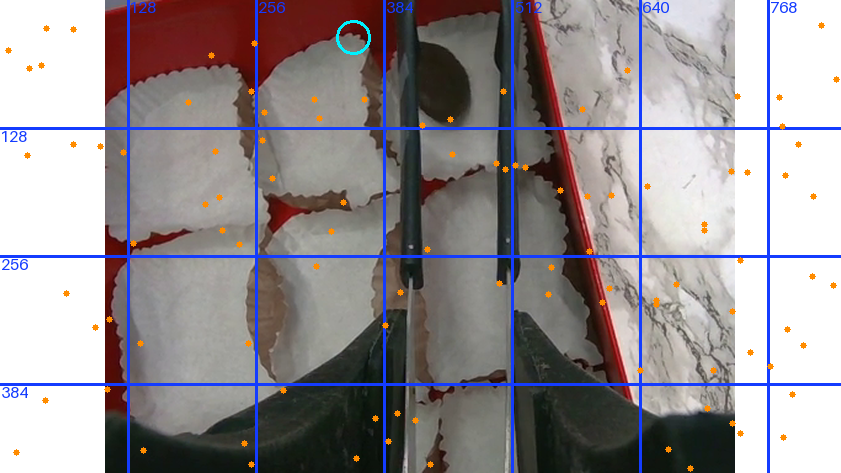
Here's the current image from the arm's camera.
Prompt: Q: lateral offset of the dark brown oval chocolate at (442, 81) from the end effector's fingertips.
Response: Left: 10 mm

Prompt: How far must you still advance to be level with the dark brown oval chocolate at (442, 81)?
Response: 123 mm

